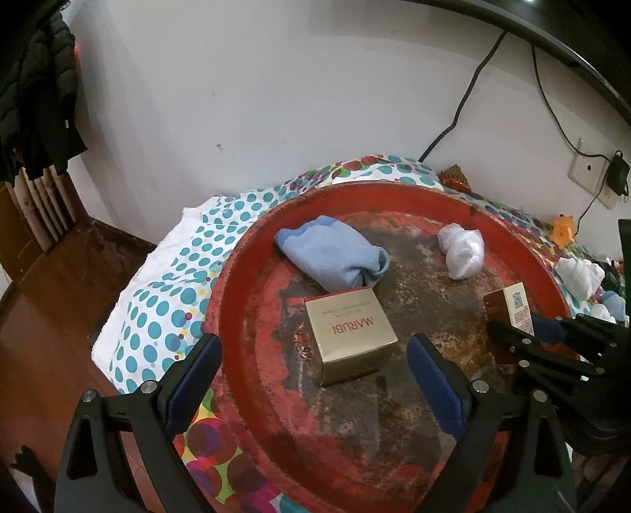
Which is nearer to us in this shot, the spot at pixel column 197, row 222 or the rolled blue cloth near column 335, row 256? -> The rolled blue cloth near column 335, row 256, by the look of it.
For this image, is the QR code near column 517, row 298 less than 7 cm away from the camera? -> no
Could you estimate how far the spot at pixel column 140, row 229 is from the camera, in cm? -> Looks like 96.2 cm.
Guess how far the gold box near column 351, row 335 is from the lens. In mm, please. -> Around 127 mm.
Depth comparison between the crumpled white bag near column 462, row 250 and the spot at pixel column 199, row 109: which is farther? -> The spot at pixel column 199, row 109 is the more distant one.
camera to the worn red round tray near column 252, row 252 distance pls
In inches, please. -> Roughly 7.8 in from the viewpoint.
